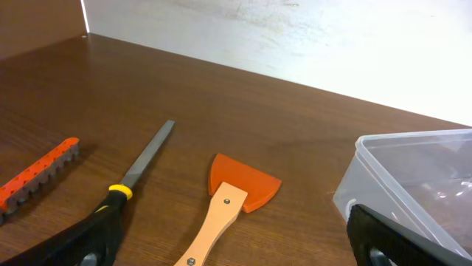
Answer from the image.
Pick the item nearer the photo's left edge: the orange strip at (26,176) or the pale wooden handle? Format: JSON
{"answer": "the orange strip"}
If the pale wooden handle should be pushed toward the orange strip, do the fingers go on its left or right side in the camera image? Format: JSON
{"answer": "right"}
